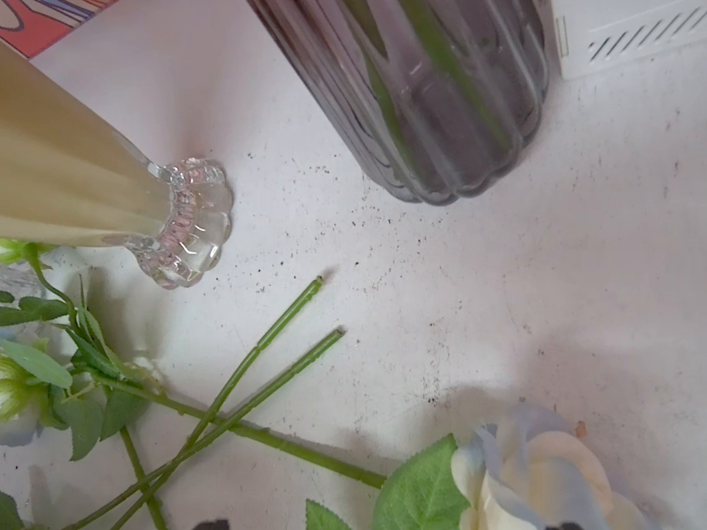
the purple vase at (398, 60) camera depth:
0.16 m.
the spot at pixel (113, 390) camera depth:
0.34 m.
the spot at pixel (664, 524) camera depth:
0.15 m.
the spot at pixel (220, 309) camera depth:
0.31 m.
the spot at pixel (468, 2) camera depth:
0.15 m.
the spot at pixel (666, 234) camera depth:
0.17 m.
